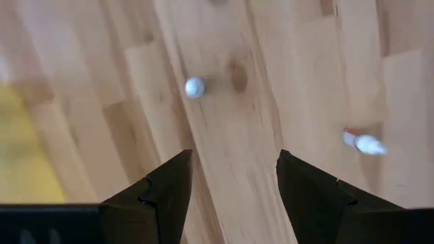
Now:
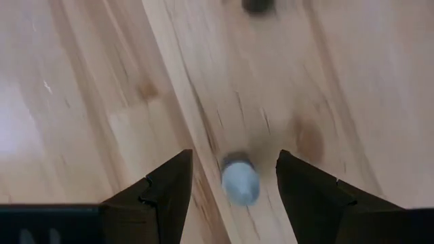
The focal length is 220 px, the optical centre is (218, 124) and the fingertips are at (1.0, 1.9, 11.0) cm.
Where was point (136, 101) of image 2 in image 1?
[141, 42]
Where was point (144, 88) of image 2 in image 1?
[146, 35]
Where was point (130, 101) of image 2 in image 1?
[137, 42]
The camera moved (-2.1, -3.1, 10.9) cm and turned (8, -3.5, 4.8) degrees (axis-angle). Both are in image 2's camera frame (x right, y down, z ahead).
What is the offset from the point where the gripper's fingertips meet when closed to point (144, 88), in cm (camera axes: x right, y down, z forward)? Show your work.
Match in image 1: (146, 35)
Lens distortion: small
With the camera's turn undone = (146, 35) rotated by (-8, 3.5, -4.8) degrees = (158, 76)
Disparity in x = 158 - 144 = 14 px
Pixels from centre = 158 - 218 = -60 px
Depth = (focal length * move right - pixels from centre * move ahead) / disparity = (220 * (-2.1) - (-60) * 10.9) / 14 = (-462 - (-654)) / 14 = 192 / 14 = 13.7 cm
Right of the camera = (x - centre x) * depth / focal length = (144 - 218) * 13.7 / 220 = -4.6 cm
Down from the camera = (y - centre y) * depth / focal length = (88 - 124) * 13.7 / 220 = -2.2 cm
Offset = (right, down, depth) - fingertips = (-4.6, -2.2, 13.7) - (1.0, 1.9, 11.0) = (-5.6, -4.1, 2.7) cm
Between the fingers? no
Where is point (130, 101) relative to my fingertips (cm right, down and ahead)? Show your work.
Match in image 1: (137, 42)
Lens distortion: small
With the camera's turn undone = (137, 42) rotated by (-8, 3.5, -4.8) degrees = (150, 83)
Disparity in x = 150 - 130 = 20 px
Pixels from centre = 150 - 218 = -68 px
Depth = (focal length * move right - pixels from centre * move ahead) / disparity = (220 * (-2.1) - (-68) * 10.9) / 20 = (-462 - (-741.2)) / 20 = 279.2 / 20 = 14.0 cm
Right of the camera = (x - centre x) * depth / focal length = (130 - 218) * 14.0 / 220 = -5.6 cm
Down from the camera = (y - centre y) * depth / focal length = (101 - 124) * 14.0 / 220 = -1.5 cm
Offset = (right, down, depth) - fingertips = (-5.6, -1.5, 14.0) - (1.0, 1.9, 11.0) = (-6.6, -3.4, 3.0) cm
Between the fingers? no
